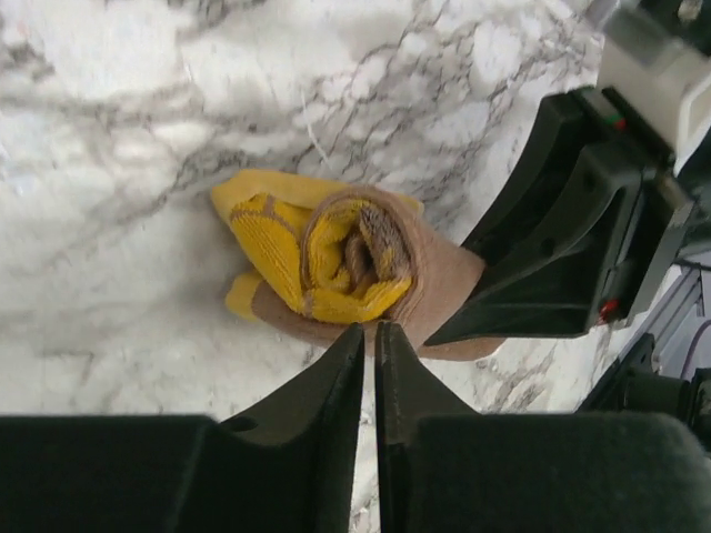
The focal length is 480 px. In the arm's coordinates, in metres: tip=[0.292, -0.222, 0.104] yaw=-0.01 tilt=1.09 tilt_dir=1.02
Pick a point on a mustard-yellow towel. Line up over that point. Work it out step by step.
Mustard-yellow towel: at (332, 265)
Spot straight below the gripper: (292, 321)
Gap right in the image ≈ 0.012 m
Gap up in the image ≈ 0.021 m
Image right, in the arm's axes = (cos(yaw), sin(yaw)) = (cos(-0.01), sin(-0.01)) = (1.000, -0.010)
Image up, in the arm's axes = (-sin(yaw), cos(yaw)) = (0.010, 1.000)
Move = gap right · image right + gap up · image up = 0.012 · (1.000, -0.010) + 0.021 · (0.010, 1.000) = (0.012, 0.021) m
New position = tip + move = (0.292, -0.222) + (0.012, 0.021) = (0.304, -0.201) m
Distance to move = √(0.012² + 0.021²) = 0.024 m
Lined up before the move (within 0.02 m)? 0.024 ≥ 0.02, so no
